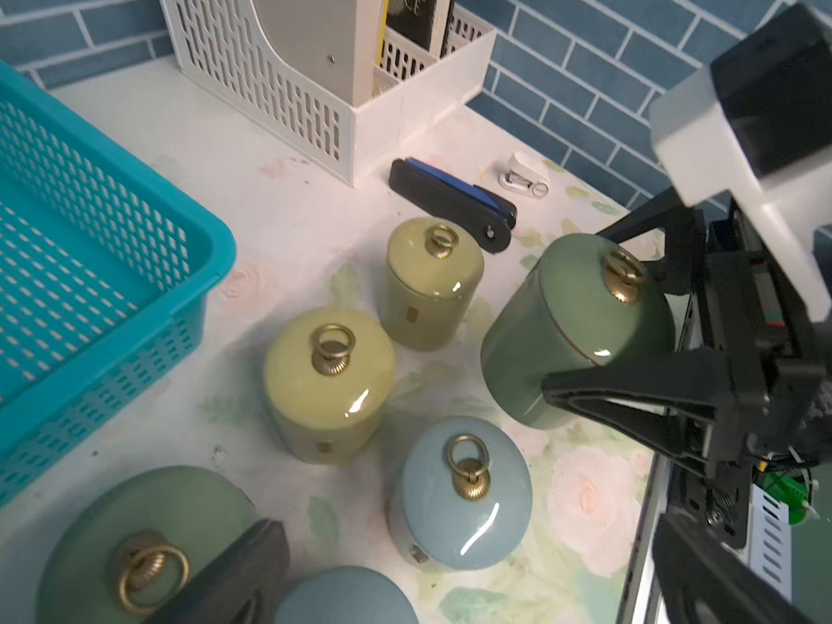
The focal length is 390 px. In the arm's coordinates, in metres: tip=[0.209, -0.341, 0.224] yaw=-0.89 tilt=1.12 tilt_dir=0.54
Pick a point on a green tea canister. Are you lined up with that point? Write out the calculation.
Green tea canister: pixel (577, 327)
Where the gripper would land if lowered straight down: (381, 575)
Offset right in the picture ≈ 0.061 m
Offset up in the picture ≈ 0.082 m
Picture right, in the arm's axes = (cos(yaw), sin(yaw)) = (cos(-0.89), sin(-0.89)) = (0.629, -0.777)
Picture up, in the arm's axes = (-sin(yaw), cos(yaw)) = (0.777, 0.629)
Move = offset right · picture right + offset up · picture up = 0.061 · (0.629, -0.777) + 0.082 · (0.777, 0.629) = (0.102, 0.004) m
Target = tip + move = (0.209, -0.341) + (0.102, 0.004) = (0.311, -0.337) m
Distance to move = √(0.102² + 0.004²) = 0.102 m
Lined up (within 0.02 m)? 0.102 ≥ 0.02, so no
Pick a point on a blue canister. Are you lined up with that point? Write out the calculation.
Blue canister: pixel (462, 501)
Where the gripper would land if lowered straight down: (381, 575)
Offset right in the picture ≈ 0.031 m
Offset up in the picture ≈ 0.027 m
Picture right, in the arm's axes = (cos(yaw), sin(yaw)) = (cos(-0.89), sin(-0.89)) = (0.629, -0.777)
Picture up, in the arm's axes = (-sin(yaw), cos(yaw)) = (0.777, 0.629)
Move = offset right · picture right + offset up · picture up = 0.031 · (0.629, -0.777) + 0.027 · (0.777, 0.629) = (0.040, -0.007) m
Target = tip + move = (0.209, -0.341) + (0.040, -0.007) = (0.249, -0.348) m
Distance to move = √(0.040² + (-0.007)²) = 0.041 m
Lined up (within 0.02 m)? 0.041 ≥ 0.02, so no
